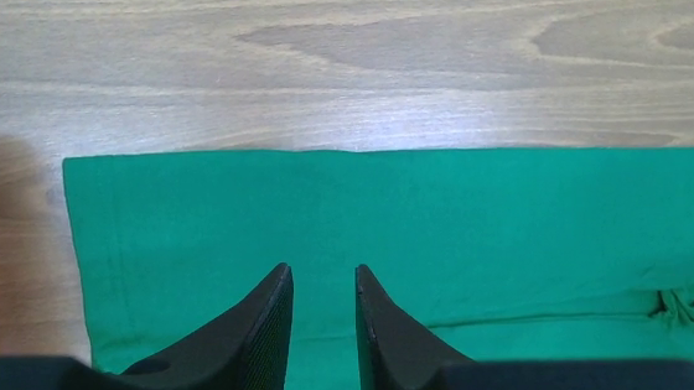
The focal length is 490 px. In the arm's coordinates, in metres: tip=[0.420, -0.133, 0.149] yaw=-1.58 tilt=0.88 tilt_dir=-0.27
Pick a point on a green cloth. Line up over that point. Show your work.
Green cloth: pixel (527, 253)
Spot straight below the gripper: (261, 239)
Error right in the image ≈ 0.176 m
Error up in the image ≈ -0.014 m
Image right, in the arm's axes = (cos(yaw), sin(yaw)) = (cos(-1.58), sin(-1.58)) = (-0.009, -1.000)
Image up, in the arm's axes = (-sin(yaw), cos(yaw)) = (1.000, -0.009)
Move = error right × image right + error up × image up = 0.176 × (-0.009, -1.000) + (-0.014) × (1.000, -0.009) = (-0.016, -0.176) m
Goal = tip + move = (0.420, -0.133) + (-0.016, -0.176) = (0.404, -0.309) m
Distance to move = √((-0.016)² + (-0.176)²) = 0.177 m
Lined up already (within 0.02 m)? 0.177 ≥ 0.02, so no
